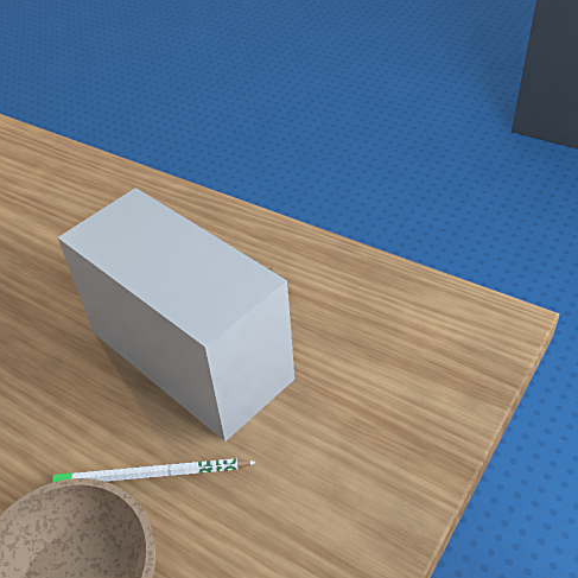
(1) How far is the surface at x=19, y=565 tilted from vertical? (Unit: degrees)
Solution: 47
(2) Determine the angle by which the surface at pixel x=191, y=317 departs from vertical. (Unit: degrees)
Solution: 90
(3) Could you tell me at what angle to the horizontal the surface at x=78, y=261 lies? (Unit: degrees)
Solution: 89
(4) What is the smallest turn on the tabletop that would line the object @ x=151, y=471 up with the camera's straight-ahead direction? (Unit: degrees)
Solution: 88
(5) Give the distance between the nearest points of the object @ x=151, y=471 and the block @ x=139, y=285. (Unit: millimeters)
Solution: 16
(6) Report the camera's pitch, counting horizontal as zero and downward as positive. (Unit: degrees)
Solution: 46
